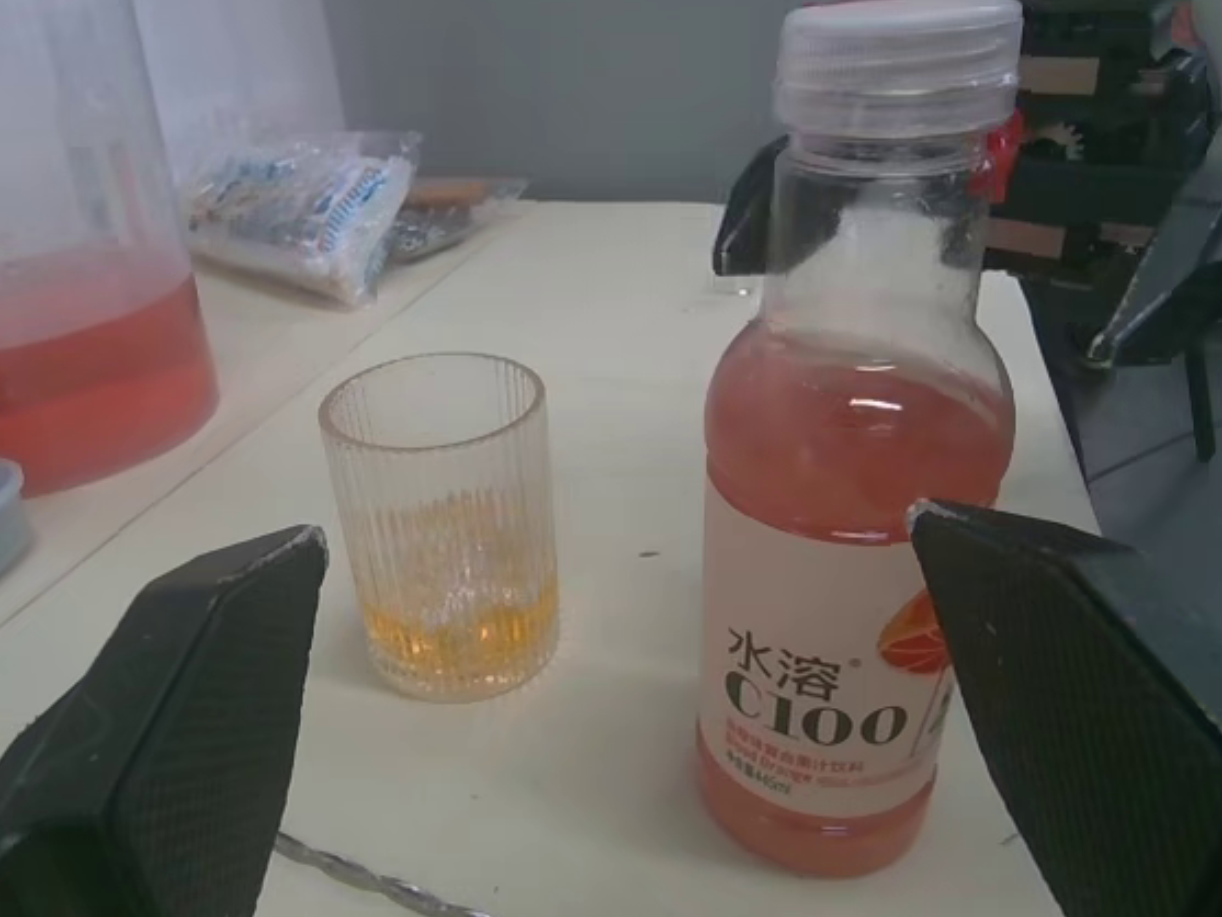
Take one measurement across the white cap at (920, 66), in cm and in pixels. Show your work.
Real size ≈ 3.7 cm
Edge pixels: (779, 66), (1016, 66)
Size in the image = 1016 − 779 = 237 px
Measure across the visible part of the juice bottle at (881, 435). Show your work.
Real size ≈ 5.9 cm
Edge pixels: (706, 431), (1011, 439)
Size in the image = √((1011 − 706)² + (439 − 431)²) = 305 px
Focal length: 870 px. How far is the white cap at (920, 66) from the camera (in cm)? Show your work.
Distance from the camera = focal length × real size / size in the image = 870 × 3.7 / 237 = 13.6 cm
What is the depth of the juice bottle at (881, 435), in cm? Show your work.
Distance from the camera = focal length × real size / size in the image = 870 × 5.9 / 305 = 16.8 cm
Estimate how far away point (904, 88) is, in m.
0.134
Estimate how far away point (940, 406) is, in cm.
16.0
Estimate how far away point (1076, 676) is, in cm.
7.1
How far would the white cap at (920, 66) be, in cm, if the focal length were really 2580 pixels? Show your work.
Distance from the camera = focal length × real size / size in the image = 2580 × 3.7 / 237 = 40.3 cm
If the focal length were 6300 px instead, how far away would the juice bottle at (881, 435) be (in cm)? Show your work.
Distance from the camera = focal length × real size / size in the image = 6300 × 5.9 / 305 = 121.9 cm
